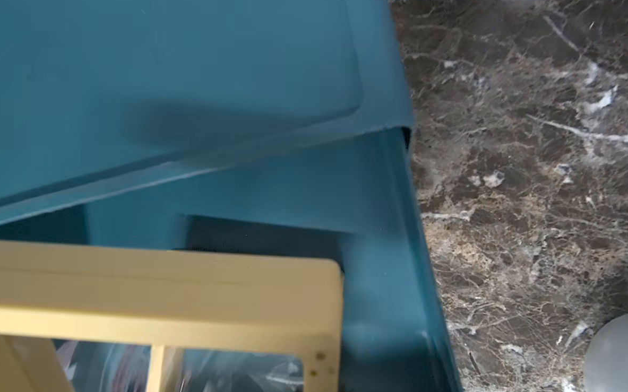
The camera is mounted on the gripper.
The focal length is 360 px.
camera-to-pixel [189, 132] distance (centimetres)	13
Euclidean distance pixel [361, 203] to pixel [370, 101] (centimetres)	7
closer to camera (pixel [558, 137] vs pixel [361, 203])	pixel [361, 203]
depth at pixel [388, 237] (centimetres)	17
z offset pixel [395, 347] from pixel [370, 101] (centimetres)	5
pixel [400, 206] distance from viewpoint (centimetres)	17
